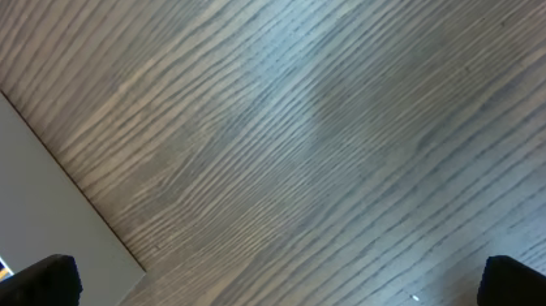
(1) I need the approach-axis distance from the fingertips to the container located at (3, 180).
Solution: 6.8 in
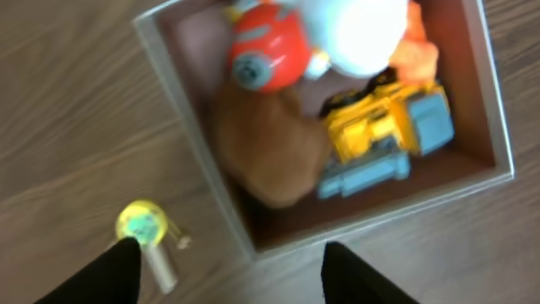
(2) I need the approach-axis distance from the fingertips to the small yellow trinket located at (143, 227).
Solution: 7.5 in
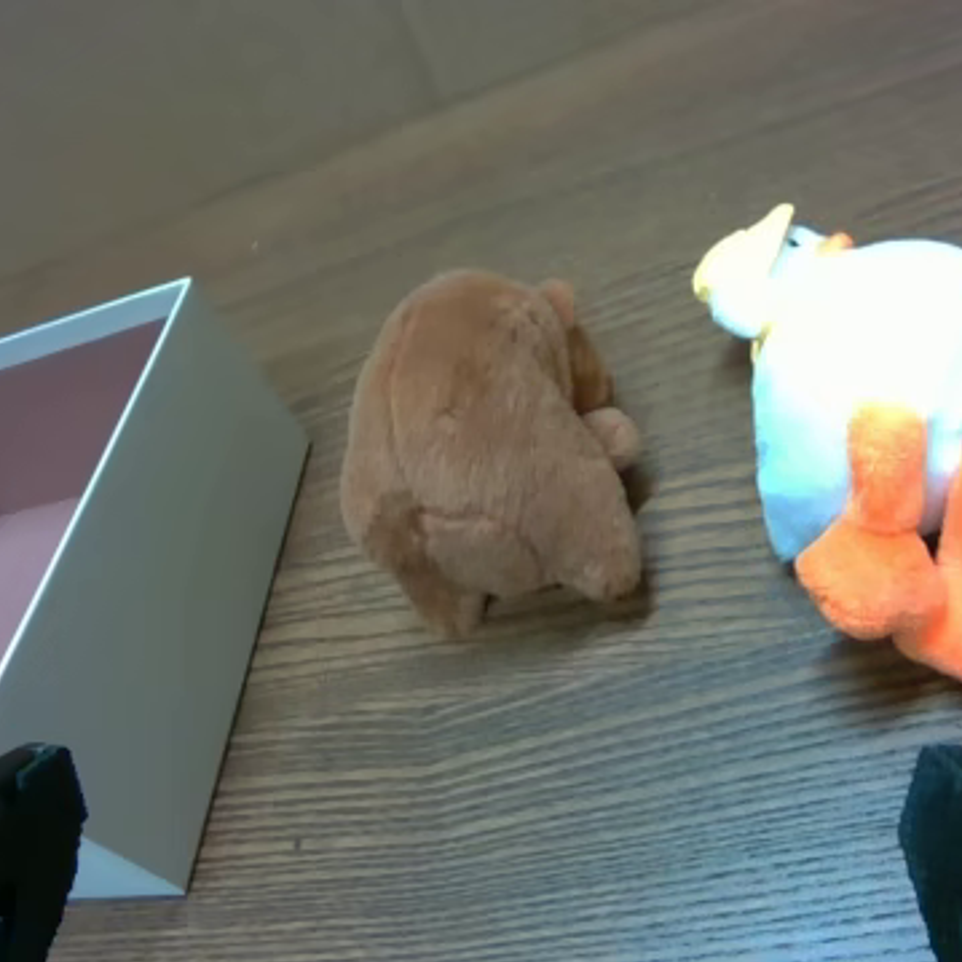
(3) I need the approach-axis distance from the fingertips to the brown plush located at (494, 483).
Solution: 5.5 in
